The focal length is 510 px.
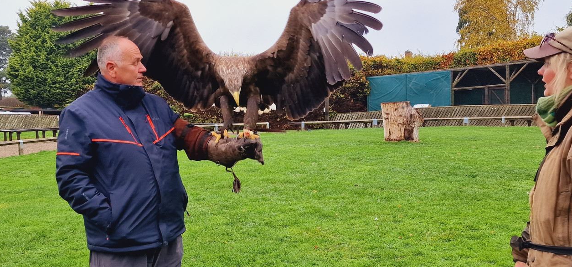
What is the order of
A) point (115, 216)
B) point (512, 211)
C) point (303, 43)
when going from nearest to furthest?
point (115, 216)
point (303, 43)
point (512, 211)

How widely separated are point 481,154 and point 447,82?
14064 millimetres

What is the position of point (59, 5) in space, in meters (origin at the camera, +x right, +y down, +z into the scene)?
(-9.64, -5.44, 21.02)

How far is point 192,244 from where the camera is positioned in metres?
5.23

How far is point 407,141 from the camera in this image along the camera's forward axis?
1316cm

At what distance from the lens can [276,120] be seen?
3808mm

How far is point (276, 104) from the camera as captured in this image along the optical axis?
3.57 meters

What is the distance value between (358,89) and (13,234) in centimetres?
2092

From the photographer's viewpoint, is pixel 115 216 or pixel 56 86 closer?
pixel 115 216

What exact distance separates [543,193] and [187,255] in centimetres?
382

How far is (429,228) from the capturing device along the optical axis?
18.5ft

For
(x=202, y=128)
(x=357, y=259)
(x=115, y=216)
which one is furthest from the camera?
(x=357, y=259)

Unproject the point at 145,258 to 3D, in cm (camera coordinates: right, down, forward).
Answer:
(-63, 56, 220)

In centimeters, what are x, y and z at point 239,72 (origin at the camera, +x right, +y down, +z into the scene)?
(-30, -39, 324)

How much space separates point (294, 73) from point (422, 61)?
971 inches

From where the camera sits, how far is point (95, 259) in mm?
2172

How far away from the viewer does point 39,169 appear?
403 inches

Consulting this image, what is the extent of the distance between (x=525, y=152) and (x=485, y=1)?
2258 cm

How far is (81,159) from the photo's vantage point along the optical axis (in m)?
2.06

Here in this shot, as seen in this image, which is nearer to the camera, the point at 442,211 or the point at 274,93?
the point at 274,93

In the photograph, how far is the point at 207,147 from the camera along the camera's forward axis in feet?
8.11

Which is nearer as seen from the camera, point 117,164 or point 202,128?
point 117,164

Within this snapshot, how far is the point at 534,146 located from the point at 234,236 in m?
8.83
